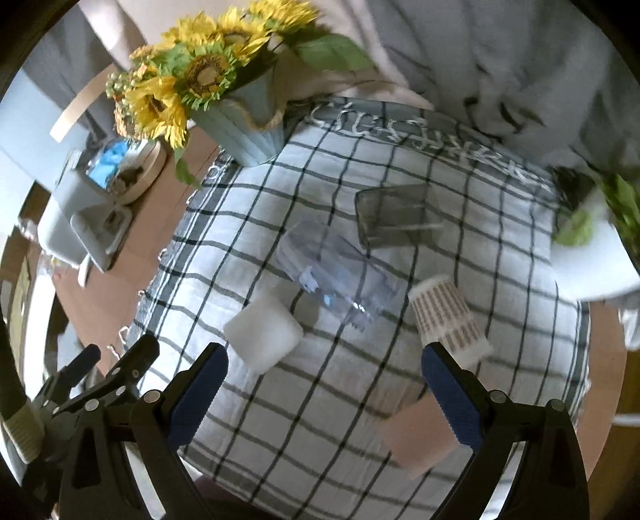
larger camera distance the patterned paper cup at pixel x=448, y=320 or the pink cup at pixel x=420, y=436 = The patterned paper cup
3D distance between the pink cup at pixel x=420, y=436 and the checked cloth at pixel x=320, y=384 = 5 inches
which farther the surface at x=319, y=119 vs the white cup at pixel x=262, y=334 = The surface at x=319, y=119
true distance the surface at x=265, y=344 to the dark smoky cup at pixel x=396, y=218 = 7 inches
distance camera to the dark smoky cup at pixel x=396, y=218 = 10 inches
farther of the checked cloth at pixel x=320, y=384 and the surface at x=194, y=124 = The surface at x=194, y=124
